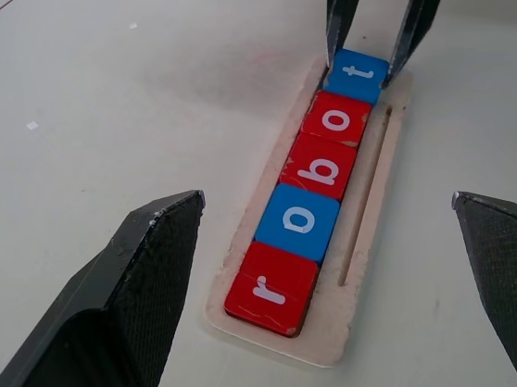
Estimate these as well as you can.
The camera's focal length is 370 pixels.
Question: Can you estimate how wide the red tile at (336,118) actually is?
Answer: 3.0 cm

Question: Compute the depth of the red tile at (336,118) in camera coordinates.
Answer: 19.8 cm

